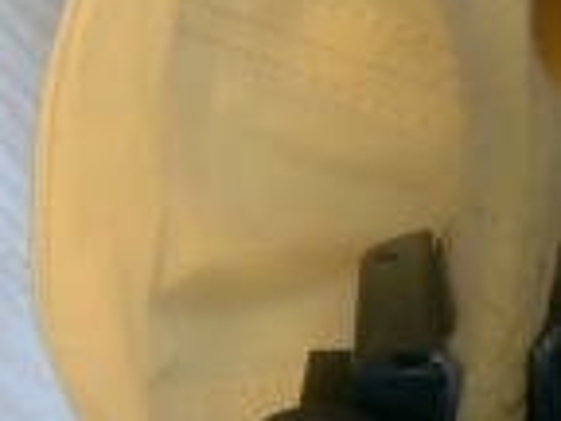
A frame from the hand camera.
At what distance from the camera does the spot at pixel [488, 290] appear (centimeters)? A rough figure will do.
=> 8 cm.
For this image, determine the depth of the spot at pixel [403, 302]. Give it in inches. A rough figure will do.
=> 4 in.
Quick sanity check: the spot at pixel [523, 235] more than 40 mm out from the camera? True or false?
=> True.
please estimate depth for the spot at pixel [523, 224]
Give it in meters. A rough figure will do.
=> 0.08 m.
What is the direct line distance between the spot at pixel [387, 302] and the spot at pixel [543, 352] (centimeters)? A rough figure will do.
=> 2 cm.
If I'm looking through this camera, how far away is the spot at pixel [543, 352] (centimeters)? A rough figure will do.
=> 8 cm.
